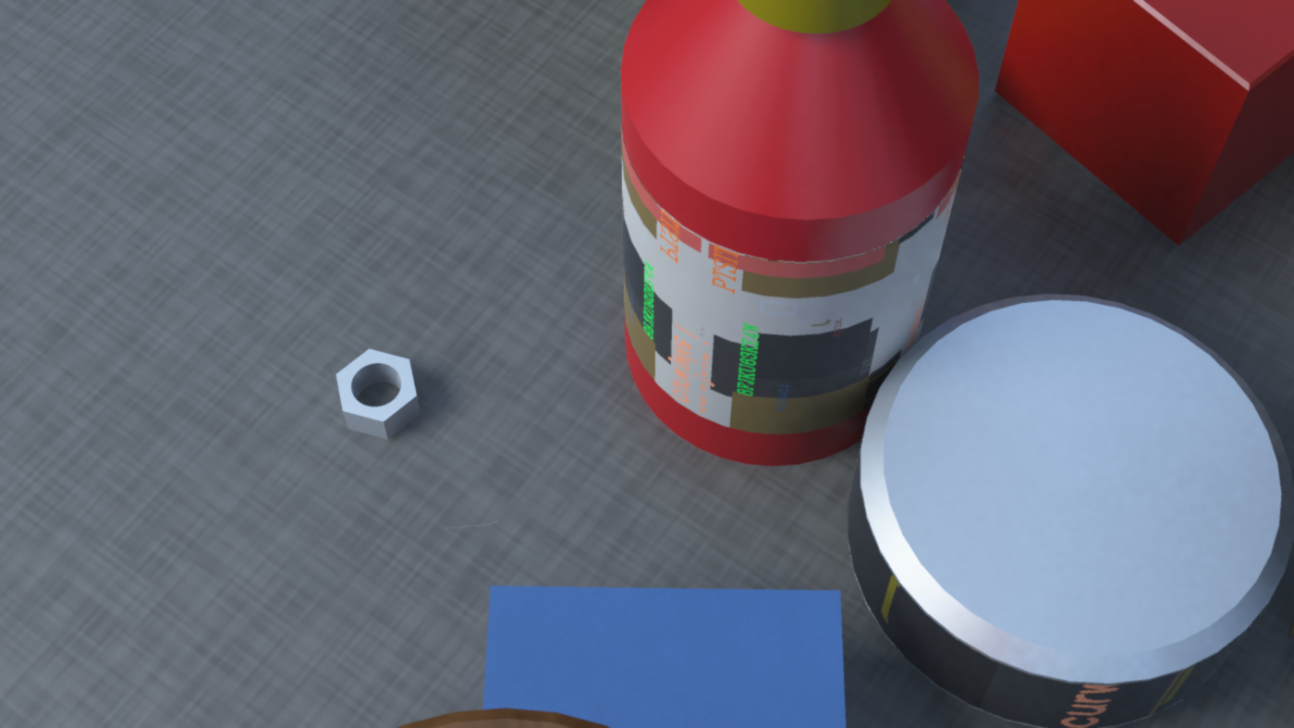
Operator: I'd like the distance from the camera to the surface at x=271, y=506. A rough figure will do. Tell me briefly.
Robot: It's 16 inches away.
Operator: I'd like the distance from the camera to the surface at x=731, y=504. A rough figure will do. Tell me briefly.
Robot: It's 16 inches away.
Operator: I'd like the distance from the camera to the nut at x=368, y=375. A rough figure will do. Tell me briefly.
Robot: It's 16 inches away.
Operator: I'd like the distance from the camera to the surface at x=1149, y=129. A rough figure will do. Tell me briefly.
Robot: It's 16 inches away.
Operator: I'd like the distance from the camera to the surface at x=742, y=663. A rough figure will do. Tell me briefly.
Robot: It's 14 inches away.
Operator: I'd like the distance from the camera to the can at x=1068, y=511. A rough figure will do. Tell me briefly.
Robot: It's 14 inches away.
